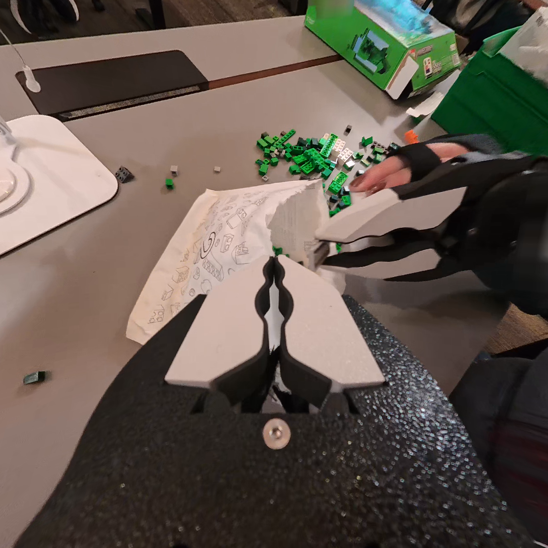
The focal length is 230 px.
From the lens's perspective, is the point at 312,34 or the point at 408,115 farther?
the point at 312,34

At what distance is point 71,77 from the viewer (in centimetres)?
34.5

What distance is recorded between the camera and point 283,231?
0.510 feet

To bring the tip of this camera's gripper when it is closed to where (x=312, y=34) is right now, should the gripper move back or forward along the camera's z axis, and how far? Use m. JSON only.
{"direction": "forward", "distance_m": 0.405}

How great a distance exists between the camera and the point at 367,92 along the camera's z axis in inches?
19.75

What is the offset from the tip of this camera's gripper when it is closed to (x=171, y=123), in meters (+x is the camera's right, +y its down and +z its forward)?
(-0.158, -0.221, 0.208)

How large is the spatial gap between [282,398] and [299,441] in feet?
0.669

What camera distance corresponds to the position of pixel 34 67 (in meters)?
0.338

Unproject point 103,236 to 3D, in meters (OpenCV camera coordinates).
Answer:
(-0.197, -0.044, 0.266)

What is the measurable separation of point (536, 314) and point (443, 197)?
33.3 cm

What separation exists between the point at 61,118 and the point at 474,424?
63.9 centimetres

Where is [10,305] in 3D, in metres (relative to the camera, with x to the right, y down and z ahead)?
(-0.254, 0.030, 0.222)

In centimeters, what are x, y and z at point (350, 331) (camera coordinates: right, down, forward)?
(2.6, 2.0, 7.9)

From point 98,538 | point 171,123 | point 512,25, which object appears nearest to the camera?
point 98,538

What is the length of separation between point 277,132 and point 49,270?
1.221 ft

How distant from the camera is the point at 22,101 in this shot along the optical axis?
0.312 m

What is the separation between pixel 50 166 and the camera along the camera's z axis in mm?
280

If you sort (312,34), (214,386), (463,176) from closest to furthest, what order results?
(214,386)
(463,176)
(312,34)

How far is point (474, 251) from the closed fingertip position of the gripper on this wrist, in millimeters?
149

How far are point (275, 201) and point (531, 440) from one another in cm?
30.3

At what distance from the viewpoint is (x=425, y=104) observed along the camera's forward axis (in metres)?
0.519

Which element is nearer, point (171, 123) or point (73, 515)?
point (73, 515)

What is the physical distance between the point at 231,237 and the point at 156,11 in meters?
2.177

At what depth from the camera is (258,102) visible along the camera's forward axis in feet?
1.360

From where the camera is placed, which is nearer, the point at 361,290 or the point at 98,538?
the point at 98,538

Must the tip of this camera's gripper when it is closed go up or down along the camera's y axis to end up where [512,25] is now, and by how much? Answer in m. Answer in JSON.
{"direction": "up", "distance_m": 1.471}

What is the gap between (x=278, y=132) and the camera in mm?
396
